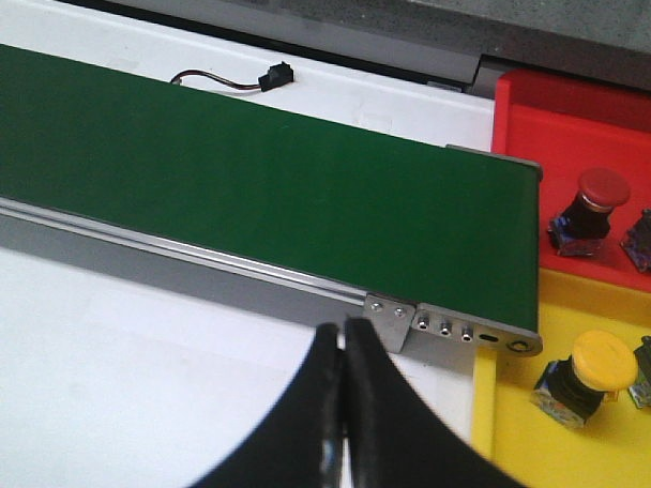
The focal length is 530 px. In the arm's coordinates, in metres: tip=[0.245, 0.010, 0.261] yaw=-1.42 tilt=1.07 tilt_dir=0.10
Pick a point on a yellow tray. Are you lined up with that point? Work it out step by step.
Yellow tray: pixel (568, 445)
Going straight down, the gripper lands: below the image
Offset right in the image ≈ 0.167 m
Offset up in the image ≈ 0.064 m
Image right, in the arm's axes = (cos(yaw), sin(yaw)) = (cos(-1.42), sin(-1.42)) = (0.150, -0.989)
Image up, in the arm's axes = (-sin(yaw), cos(yaw)) = (0.989, 0.150)
Move = offset right * image right + offset up * image up = 0.167 * (0.150, -0.989) + 0.064 * (0.989, 0.150) = (0.088, -0.156) m
New position = tip + move = (0.245, 0.010) + (0.088, -0.156) = (0.333, -0.146) m
Length of the move = sqrt(0.088^2 + (-0.156)^2) = 0.179 m
Lined up (within 0.02 m)? 0.179 >= 0.02, so no
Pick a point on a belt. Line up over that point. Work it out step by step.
Belt: pixel (269, 199)
Going straight down, the gripper lands: below the image
Offset right in the image ≈ -0.041 m
Offset up in the image ≈ 0.205 m
Image right, in the arm's axes = (cos(yaw), sin(yaw)) = (cos(-1.42), sin(-1.42)) = (0.150, -0.989)
Image up, in the arm's axes = (-sin(yaw), cos(yaw)) = (0.989, 0.150)
Move = offset right * image right + offset up * image up = -0.041 * (0.150, -0.989) + 0.205 * (0.989, 0.150) = (0.197, 0.071) m
New position = tip + move = (0.245, 0.010) + (0.197, 0.071) = (0.442, 0.081) m
Length of the move = sqrt(0.197^2 + 0.071^2) = 0.209 m
Lined up before moving (within 0.02 m)? 0.209 >= 0.02, so no
